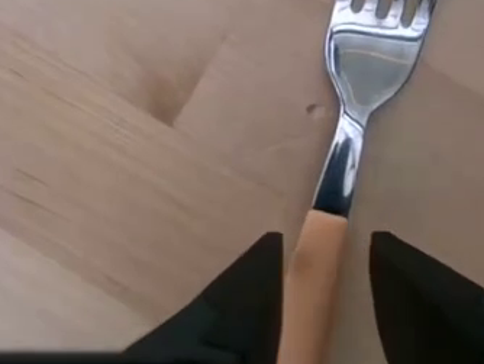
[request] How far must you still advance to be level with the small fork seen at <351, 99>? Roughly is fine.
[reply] Around 1in forward.
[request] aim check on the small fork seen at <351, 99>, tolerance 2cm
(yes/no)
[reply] No.
